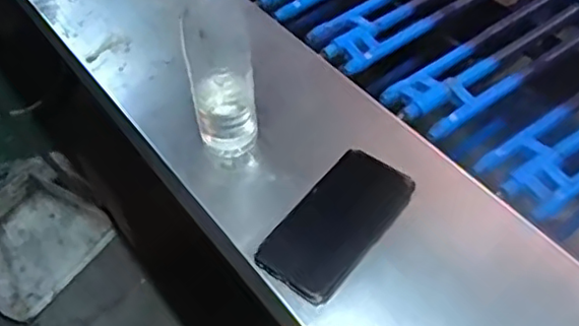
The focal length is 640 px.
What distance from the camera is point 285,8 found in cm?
93.0

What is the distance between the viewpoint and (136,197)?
156.2 cm

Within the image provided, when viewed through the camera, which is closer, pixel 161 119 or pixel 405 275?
pixel 405 275

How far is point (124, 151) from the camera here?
154.8 centimetres

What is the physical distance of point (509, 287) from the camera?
574 millimetres

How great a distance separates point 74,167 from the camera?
1.612m

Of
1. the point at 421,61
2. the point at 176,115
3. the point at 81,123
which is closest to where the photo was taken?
the point at 176,115

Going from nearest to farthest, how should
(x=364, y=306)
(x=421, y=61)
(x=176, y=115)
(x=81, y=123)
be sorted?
(x=364, y=306), (x=176, y=115), (x=421, y=61), (x=81, y=123)

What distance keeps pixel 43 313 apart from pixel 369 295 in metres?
1.138

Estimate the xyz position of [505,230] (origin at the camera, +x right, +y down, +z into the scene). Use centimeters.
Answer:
(19.7, 6.1, 60.1)

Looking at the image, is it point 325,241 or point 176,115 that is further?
point 176,115

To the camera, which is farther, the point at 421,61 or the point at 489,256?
the point at 421,61

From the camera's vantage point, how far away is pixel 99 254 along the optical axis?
1574 mm

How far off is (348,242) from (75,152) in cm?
113.1

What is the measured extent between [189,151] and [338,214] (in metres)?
0.206

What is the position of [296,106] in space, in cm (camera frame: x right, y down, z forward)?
(0.7, -6.8, 76.1)

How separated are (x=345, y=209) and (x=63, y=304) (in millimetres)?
1081

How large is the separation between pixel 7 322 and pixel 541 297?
50.37 inches

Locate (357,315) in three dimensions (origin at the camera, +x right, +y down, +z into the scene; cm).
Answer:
(5.9, 13.4, 56.7)

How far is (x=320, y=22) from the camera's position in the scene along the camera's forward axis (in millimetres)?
906

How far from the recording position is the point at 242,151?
68.1 centimetres

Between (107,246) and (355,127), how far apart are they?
1.043 m

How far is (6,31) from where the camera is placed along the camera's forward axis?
1941 millimetres
